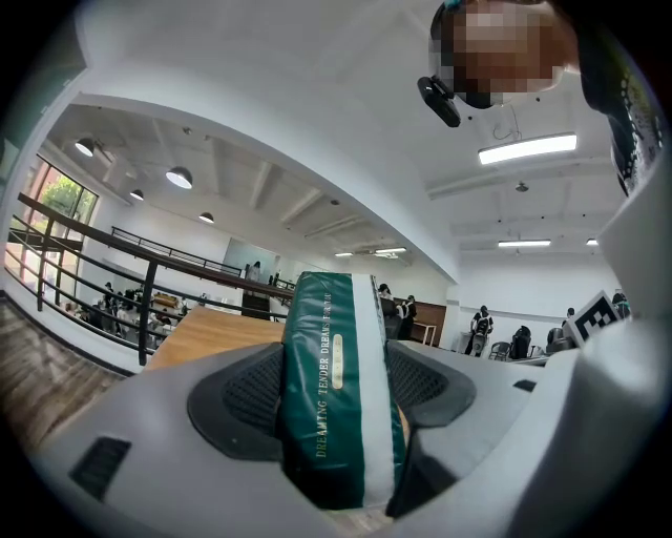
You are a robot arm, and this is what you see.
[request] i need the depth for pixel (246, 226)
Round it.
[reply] 18 feet
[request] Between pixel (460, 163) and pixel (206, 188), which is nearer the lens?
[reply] pixel (460, 163)
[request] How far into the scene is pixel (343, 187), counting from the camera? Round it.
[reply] 5 feet
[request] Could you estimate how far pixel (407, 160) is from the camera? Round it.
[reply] 8 feet
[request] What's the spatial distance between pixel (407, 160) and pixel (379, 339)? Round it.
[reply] 11 feet
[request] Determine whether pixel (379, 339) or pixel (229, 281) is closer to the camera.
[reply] pixel (379, 339)
